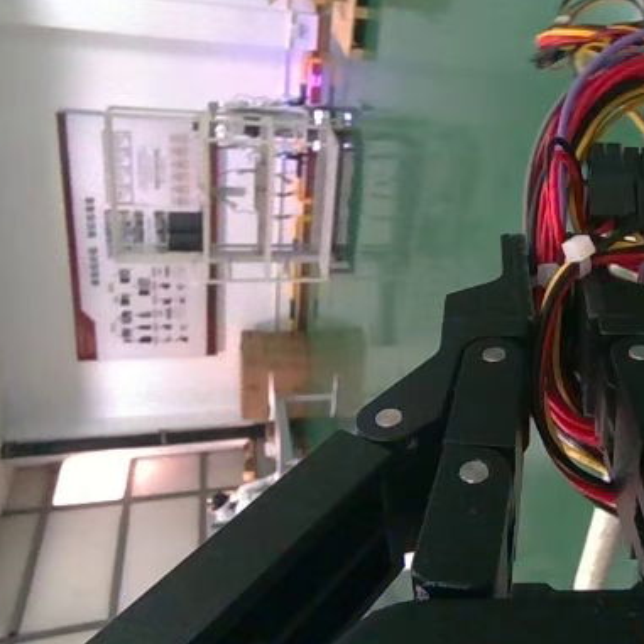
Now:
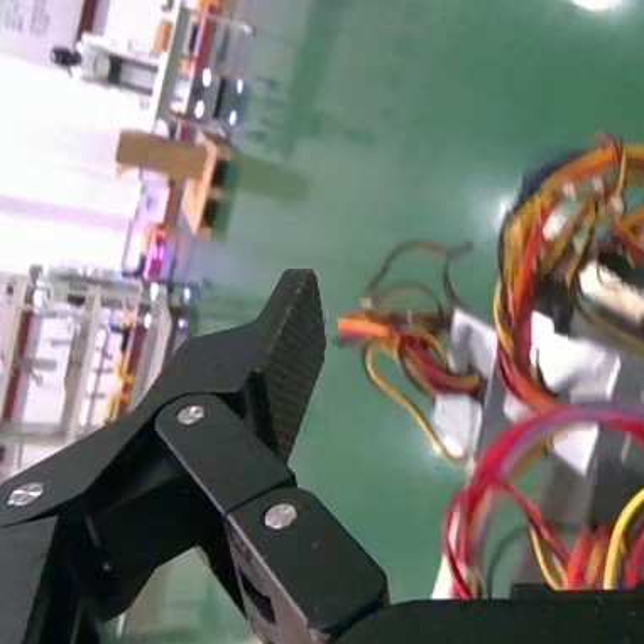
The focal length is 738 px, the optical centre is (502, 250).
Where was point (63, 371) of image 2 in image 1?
[251, 196]
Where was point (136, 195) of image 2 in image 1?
[288, 25]
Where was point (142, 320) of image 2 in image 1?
[312, 145]
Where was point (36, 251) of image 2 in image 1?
[210, 86]
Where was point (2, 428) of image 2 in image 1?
[212, 249]
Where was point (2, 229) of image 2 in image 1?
[178, 70]
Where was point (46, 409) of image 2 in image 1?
[244, 232]
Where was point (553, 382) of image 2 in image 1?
out of view
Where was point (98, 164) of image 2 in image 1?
out of view
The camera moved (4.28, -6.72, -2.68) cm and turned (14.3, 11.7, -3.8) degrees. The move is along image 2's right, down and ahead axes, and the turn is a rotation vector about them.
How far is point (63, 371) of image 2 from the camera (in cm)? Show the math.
In image 1: (251, 196)
Lens distortion: small
Corrected for the turn = (251, 196) rotated by (-14.3, -11.7, 3.8) degrees = (61, 362)
Shift in y = 362 - 371 = -9 px, too small to triangulate
Depth by eye: about 542.6 cm
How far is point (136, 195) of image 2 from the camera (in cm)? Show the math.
In image 1: (288, 25)
Lens distortion: small
Corrected for the turn = (288, 25) rotated by (-14.3, -11.7, 3.8) degrees = (137, 187)
Shift in y = 187 - 195 = -8 px, too small to triangulate
Depth by eye: about 572.5 cm
